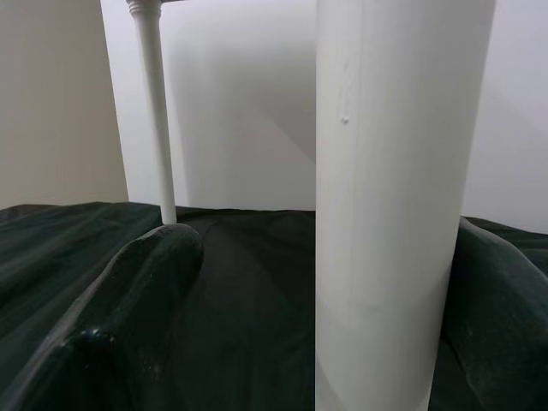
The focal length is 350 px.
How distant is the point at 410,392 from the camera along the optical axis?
80mm

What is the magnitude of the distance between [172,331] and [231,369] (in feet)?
0.67

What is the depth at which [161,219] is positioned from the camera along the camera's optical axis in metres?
0.61

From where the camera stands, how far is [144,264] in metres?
0.07

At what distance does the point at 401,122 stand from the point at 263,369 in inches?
9.42

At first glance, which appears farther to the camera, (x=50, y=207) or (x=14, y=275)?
(x=50, y=207)

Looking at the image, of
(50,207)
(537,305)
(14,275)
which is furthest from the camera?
(50,207)

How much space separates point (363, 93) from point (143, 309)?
56 millimetres

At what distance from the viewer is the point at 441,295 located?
74mm

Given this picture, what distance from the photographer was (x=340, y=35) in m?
0.06

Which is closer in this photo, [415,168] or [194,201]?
[415,168]

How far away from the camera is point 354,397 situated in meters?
0.08

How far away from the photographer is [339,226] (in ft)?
0.23

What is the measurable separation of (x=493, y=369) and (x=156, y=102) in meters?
0.55

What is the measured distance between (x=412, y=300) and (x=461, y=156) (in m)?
0.03

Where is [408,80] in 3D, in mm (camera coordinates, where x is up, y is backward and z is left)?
(20, -58, -23)

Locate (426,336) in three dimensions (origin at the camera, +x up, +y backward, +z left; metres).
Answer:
(-0.031, -0.076, -0.034)

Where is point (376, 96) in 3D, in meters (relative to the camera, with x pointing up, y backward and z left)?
(0.018, -0.061, -0.019)

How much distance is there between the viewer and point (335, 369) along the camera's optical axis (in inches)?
3.17

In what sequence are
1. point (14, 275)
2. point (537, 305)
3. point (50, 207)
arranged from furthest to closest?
point (50, 207) > point (14, 275) > point (537, 305)

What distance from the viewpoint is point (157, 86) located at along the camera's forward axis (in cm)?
52.3

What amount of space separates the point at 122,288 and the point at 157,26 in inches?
20.23

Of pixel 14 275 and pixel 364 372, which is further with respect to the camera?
pixel 14 275
